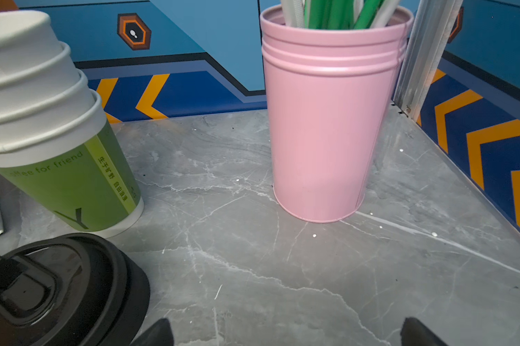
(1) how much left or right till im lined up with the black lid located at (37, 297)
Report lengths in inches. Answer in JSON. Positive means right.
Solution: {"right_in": -6.0}
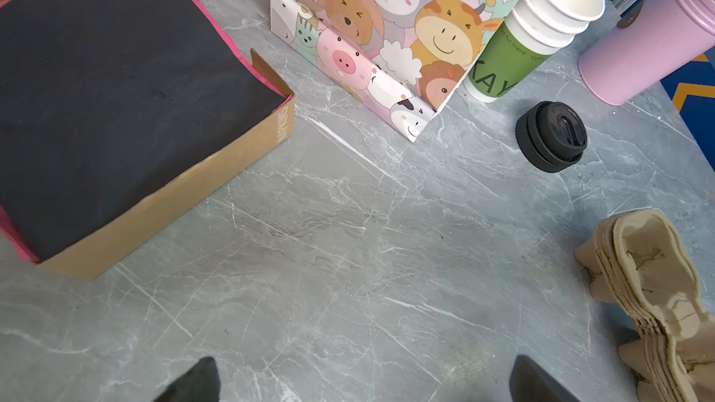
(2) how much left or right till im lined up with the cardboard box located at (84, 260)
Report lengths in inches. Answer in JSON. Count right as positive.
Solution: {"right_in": -7.6}
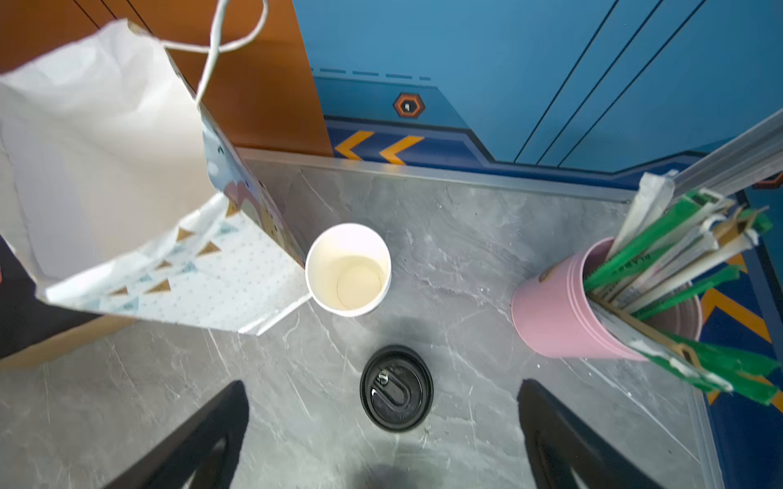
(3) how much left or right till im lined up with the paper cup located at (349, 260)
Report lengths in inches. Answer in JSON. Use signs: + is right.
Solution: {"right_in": -1.8}
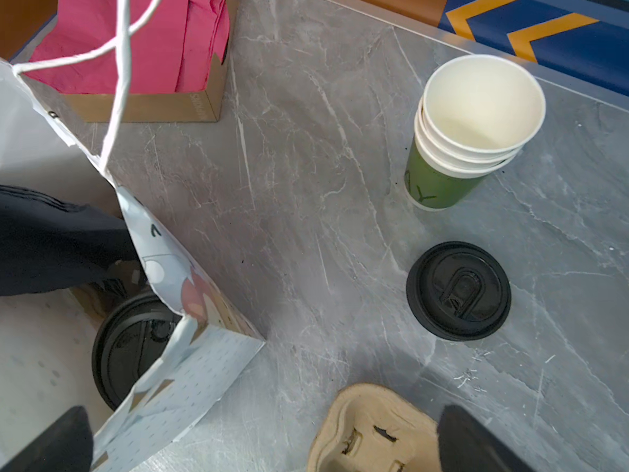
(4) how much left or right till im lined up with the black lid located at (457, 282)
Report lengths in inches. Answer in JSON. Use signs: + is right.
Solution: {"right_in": 7.1}
